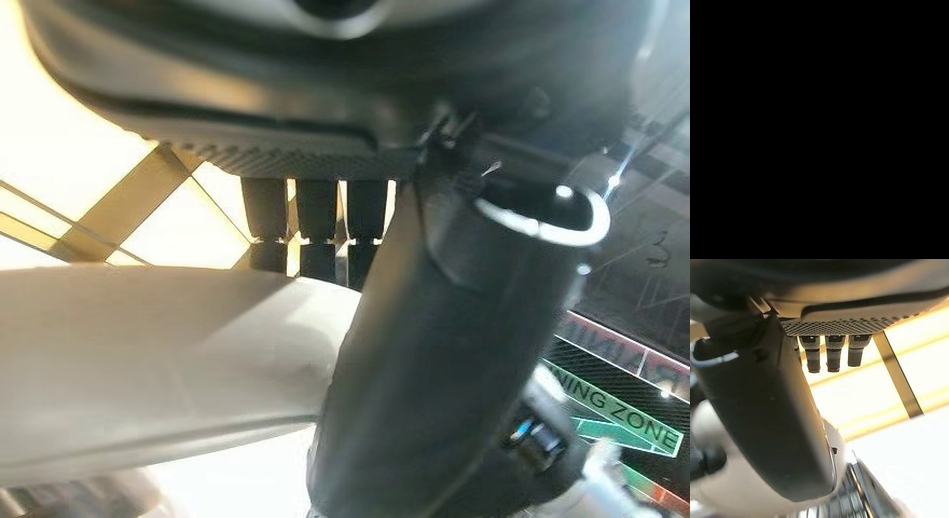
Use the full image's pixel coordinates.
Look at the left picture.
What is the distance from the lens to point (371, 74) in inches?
1.84

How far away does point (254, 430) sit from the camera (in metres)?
0.083

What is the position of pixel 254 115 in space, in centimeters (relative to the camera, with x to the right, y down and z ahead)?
(-1.7, -2.6, 5.4)

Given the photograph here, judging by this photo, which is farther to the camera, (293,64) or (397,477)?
(397,477)

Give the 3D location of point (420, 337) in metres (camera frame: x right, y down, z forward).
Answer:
(0.012, 0.012, 0.062)

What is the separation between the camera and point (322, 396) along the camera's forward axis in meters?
0.085

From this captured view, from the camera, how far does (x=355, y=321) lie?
72mm

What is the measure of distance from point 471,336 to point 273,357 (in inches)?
2.02

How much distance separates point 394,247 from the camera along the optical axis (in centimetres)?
6.2

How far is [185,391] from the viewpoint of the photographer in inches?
3.20

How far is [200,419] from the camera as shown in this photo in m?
0.082

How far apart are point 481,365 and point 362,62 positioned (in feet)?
0.183

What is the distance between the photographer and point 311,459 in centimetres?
8.9

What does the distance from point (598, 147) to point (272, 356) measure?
83 mm

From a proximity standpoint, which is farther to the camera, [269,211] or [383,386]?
[269,211]

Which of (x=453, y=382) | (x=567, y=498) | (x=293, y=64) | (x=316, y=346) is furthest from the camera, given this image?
(x=567, y=498)

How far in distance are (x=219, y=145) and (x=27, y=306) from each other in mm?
63

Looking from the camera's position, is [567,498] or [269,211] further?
[567,498]

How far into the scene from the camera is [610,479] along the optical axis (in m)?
0.215

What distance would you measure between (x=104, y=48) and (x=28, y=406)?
0.079 m

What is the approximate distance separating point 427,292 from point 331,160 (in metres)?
0.035

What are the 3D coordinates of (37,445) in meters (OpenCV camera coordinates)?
(-0.073, 0.039, 0.075)

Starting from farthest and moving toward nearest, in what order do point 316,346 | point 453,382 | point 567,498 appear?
1. point 567,498
2. point 316,346
3. point 453,382
